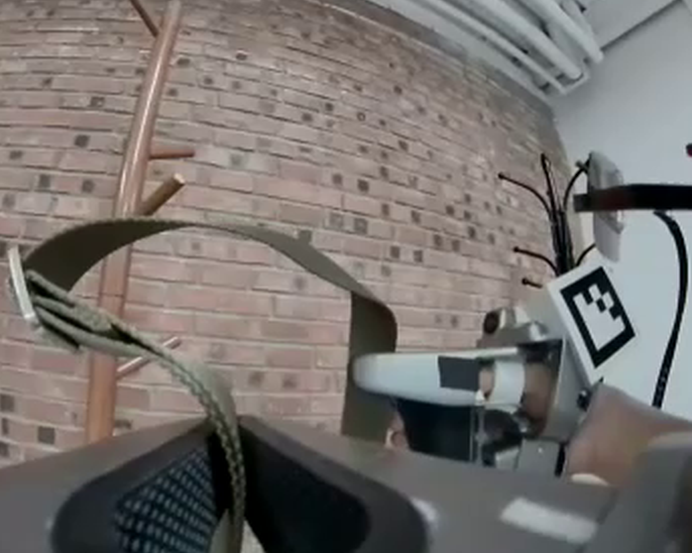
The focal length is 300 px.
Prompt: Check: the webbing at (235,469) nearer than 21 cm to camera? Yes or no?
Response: Yes

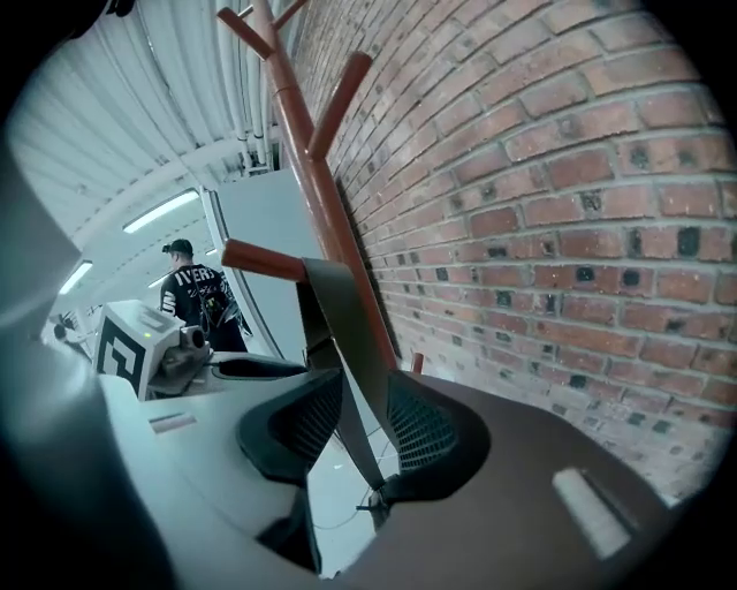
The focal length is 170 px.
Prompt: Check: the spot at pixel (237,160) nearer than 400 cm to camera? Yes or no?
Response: Yes

